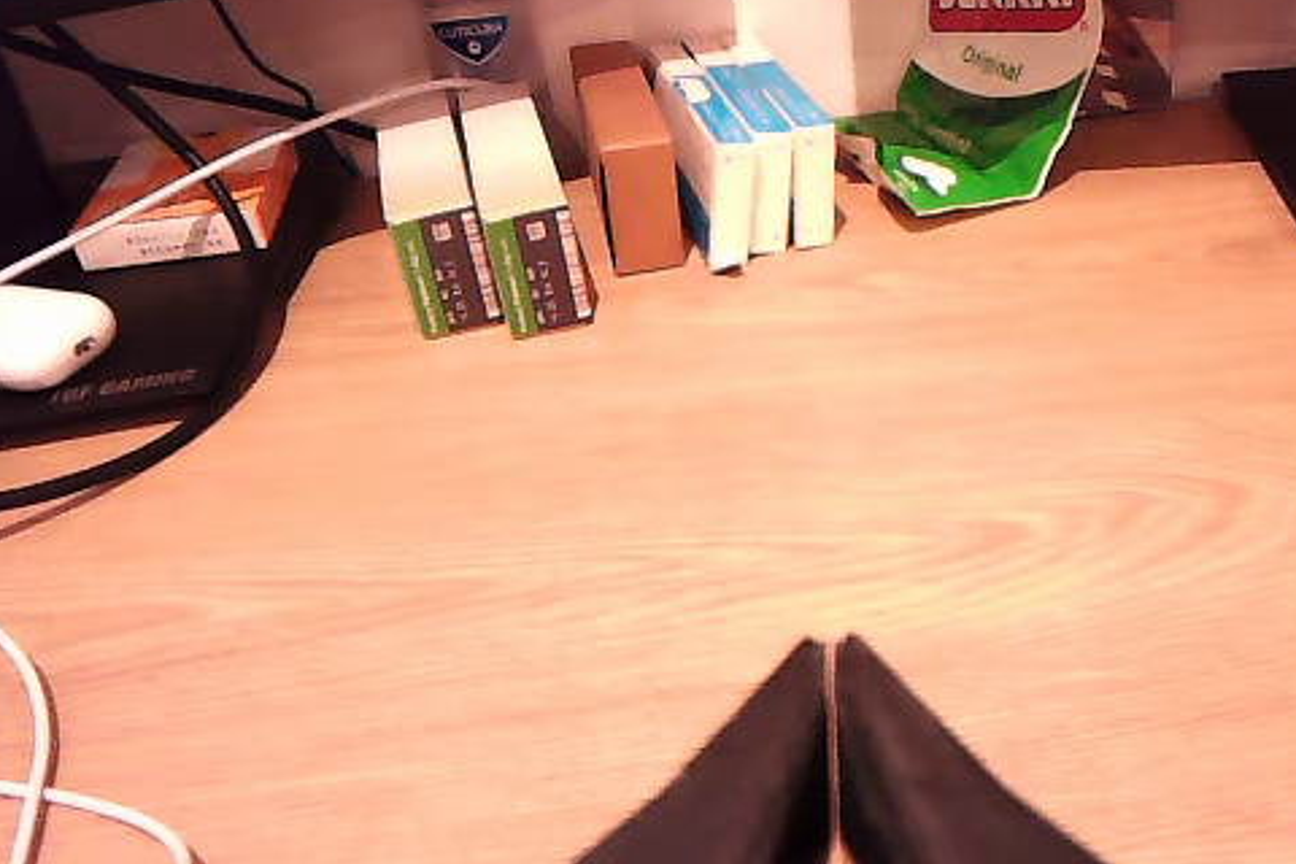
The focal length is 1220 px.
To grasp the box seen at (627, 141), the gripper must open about 3 cm.
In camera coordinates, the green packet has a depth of 56 cm.
